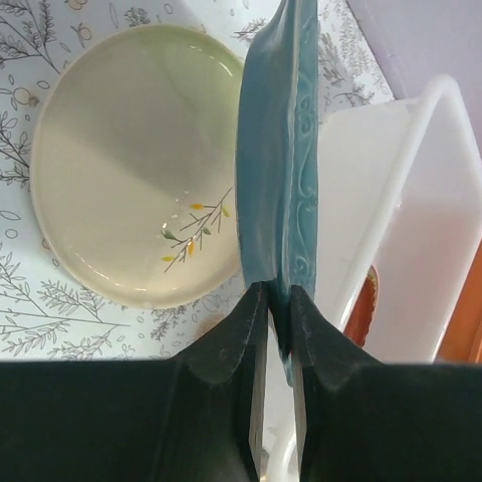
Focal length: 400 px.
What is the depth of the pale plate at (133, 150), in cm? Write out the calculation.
True span ≈ 19.8 cm
Edges: (133, 305), (137, 28)
Span in pixels = √((137 - 133)² + (305 - 28)²) = 277 px
Depth = focal length × true span / span in pixels = 400 × 19.8 / 277 = 28.6 cm
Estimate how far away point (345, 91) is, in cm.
44.6
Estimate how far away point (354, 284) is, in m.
0.314
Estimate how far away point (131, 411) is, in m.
0.031
